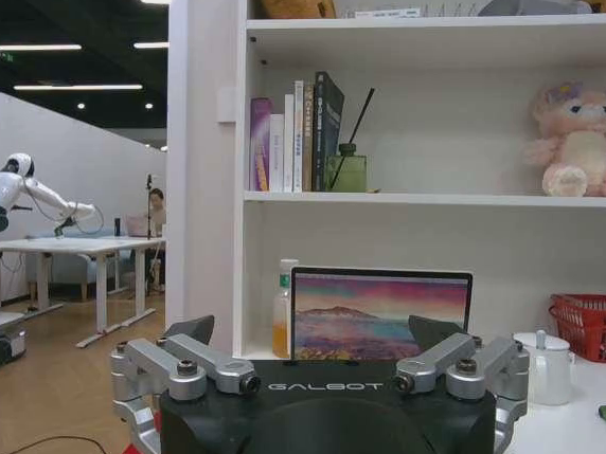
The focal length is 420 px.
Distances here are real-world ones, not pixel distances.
### Tell me the distance between pixel (101, 241) and pixel (305, 268). Answer in a sentence.
Between pixel (101, 241) and pixel (305, 268), the distance is 345.2 centimetres.

### Estimate the real-world distance between pixel (231, 86) and pixel (159, 39). Answer in a sentence.
Measured in 3D, the distance from pixel (231, 86) to pixel (159, 39) is 554.4 centimetres.

### distance camera pixel (231, 86)
Answer in a sentence.
Pixel (231, 86) appears at a camera distance of 106.4 centimetres.

### How far is pixel (101, 241) beyond pixel (264, 139) as seen from the camera? Answer in a sentence.
Subtracting the depth of pixel (264, 139) from that of pixel (101, 241) gives 274.9 centimetres.

### Let me check the distance from pixel (190, 243) to pixel (19, 29). Answer in a sentence.
From pixel (190, 243) to pixel (19, 29) it is 674.0 centimetres.

### Determine whether pixel (190, 243) is located at a distance greater than 300 centimetres from the camera. Return a boolean.
false

### Let me know the depth of pixel (159, 39). Answer in a sentence.
Pixel (159, 39) lies at roughly 577.2 centimetres from the camera.

